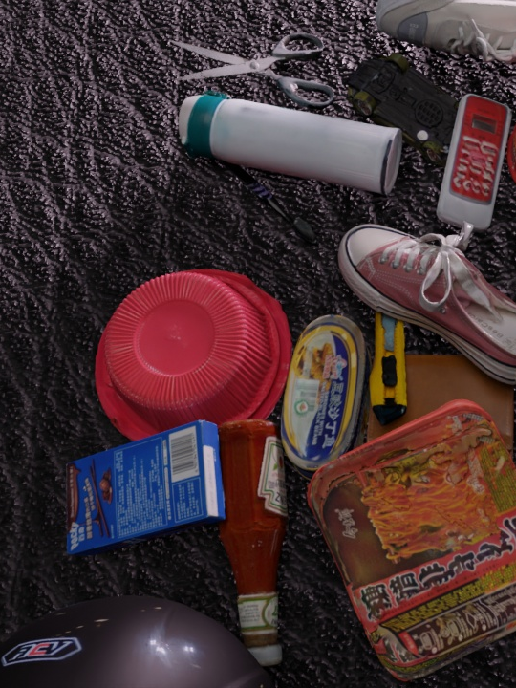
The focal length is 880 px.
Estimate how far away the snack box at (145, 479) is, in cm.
76.8
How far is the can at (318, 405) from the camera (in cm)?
79.8
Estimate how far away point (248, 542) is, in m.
0.726
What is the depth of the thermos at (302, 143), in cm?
88.5
